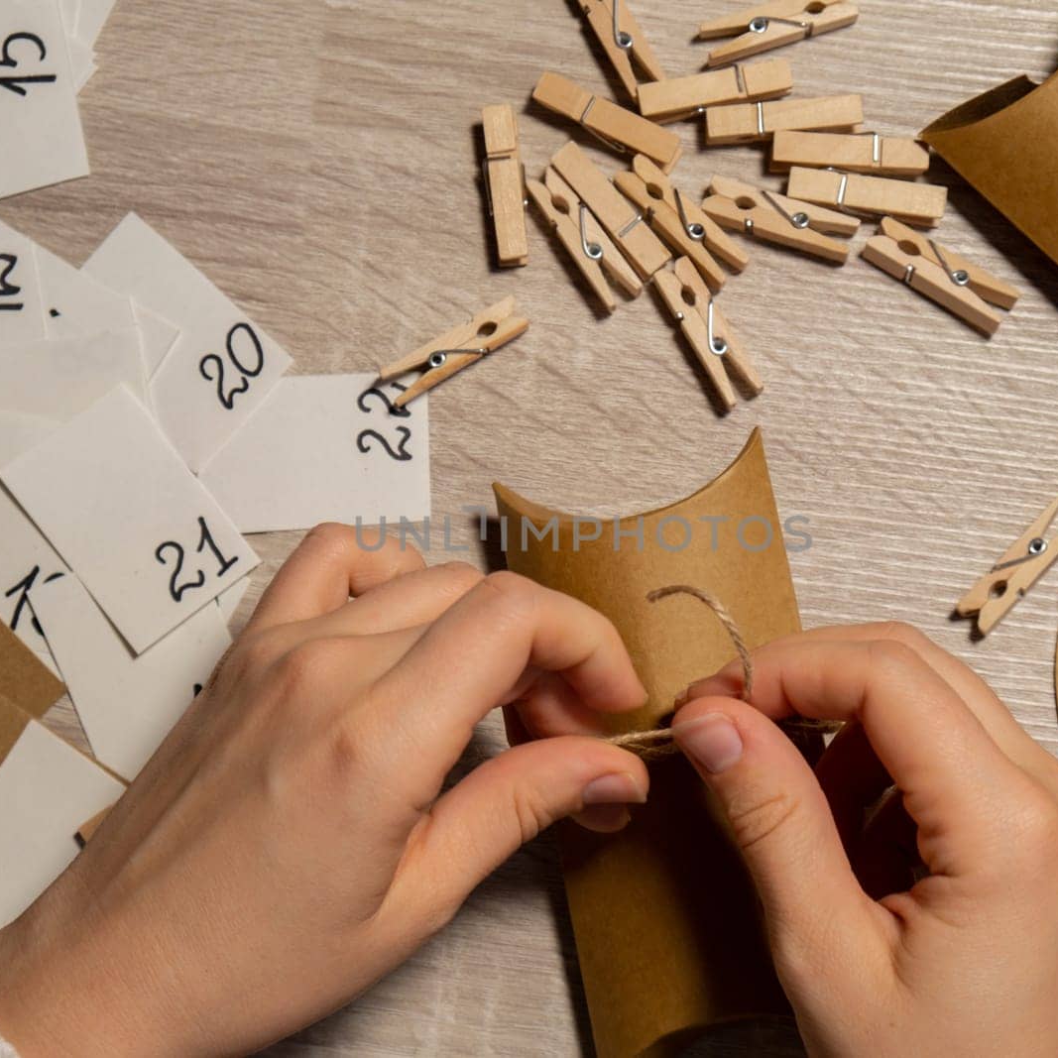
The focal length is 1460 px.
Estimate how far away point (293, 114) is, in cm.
33.9
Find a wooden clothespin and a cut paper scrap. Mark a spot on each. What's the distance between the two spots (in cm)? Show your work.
Wooden clothespin: pixel (871, 193), depth ≈ 32.6 cm
Cut paper scrap: pixel (128, 519), depth ≈ 32.9 cm
Difference in the image plane ≈ 18.3 cm
Depth difference = 32.9 − 32.6 = 0.3 cm
Total distance = √(difference in the image plane² + depth difference²) = √(18.3² + 0.3²) = 18.3 cm
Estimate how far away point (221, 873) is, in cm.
24.7
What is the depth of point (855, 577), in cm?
32.5
